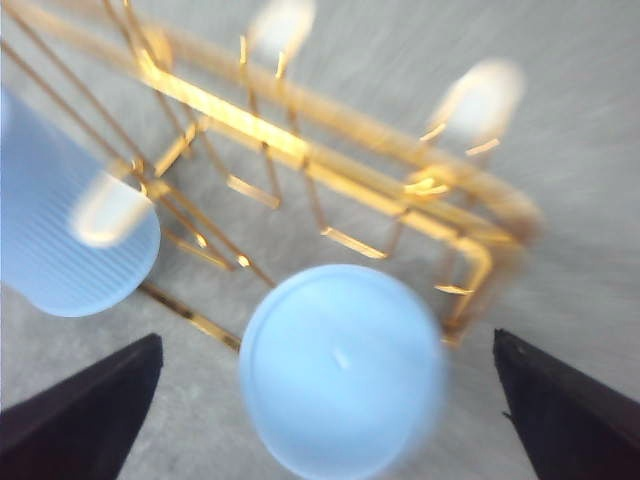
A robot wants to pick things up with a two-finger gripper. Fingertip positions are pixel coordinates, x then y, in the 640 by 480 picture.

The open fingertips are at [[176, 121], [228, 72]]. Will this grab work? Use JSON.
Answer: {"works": false, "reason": "slips"}

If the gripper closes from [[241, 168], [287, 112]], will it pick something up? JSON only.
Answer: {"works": true}

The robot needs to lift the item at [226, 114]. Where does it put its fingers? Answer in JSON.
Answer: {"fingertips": [[226, 145], [265, 106]]}

